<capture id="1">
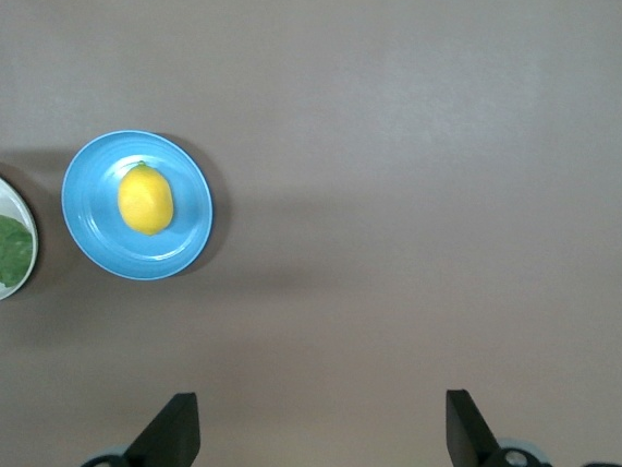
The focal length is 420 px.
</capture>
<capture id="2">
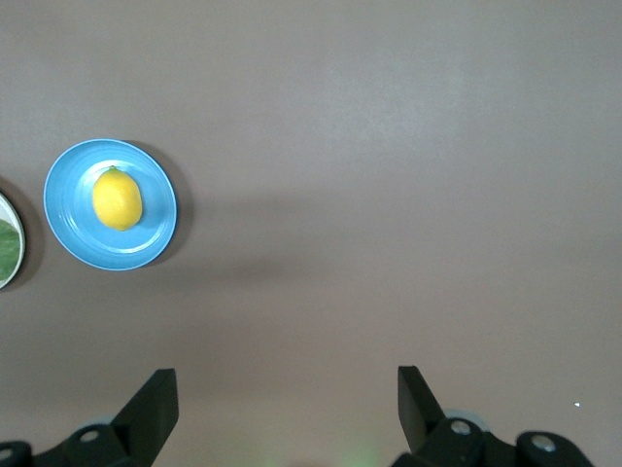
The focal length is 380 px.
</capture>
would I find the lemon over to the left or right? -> Left
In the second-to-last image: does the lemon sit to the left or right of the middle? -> Left
